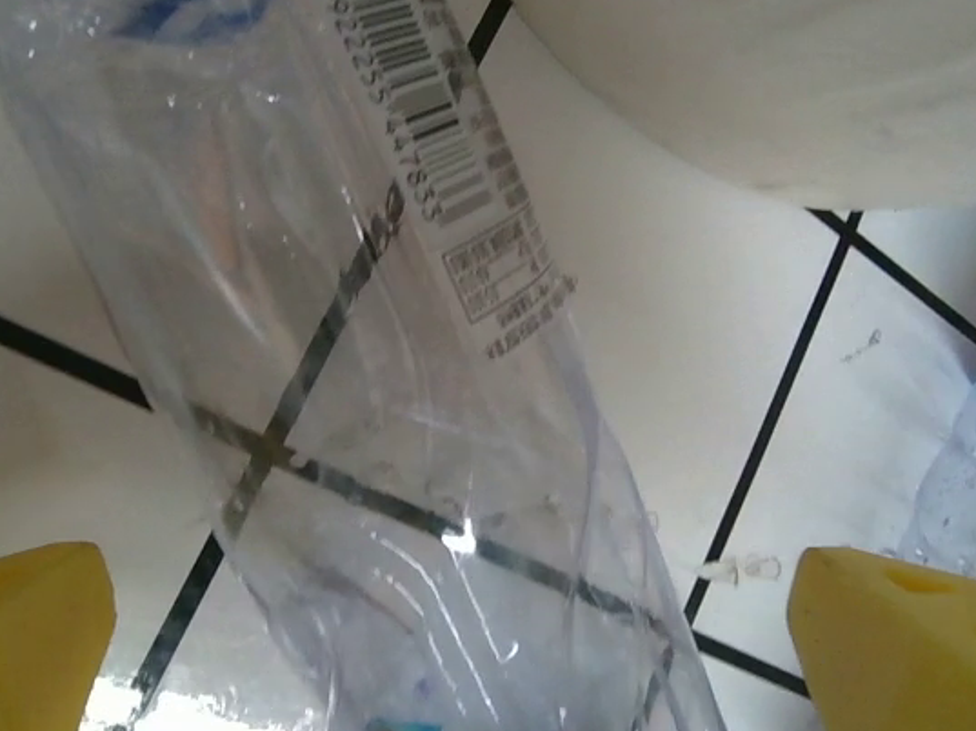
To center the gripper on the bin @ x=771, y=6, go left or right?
right

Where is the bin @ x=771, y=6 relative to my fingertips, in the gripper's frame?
right 4.3 centimeters, up 6.7 centimeters and forward 3.6 centimeters

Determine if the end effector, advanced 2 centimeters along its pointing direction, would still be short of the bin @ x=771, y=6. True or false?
true

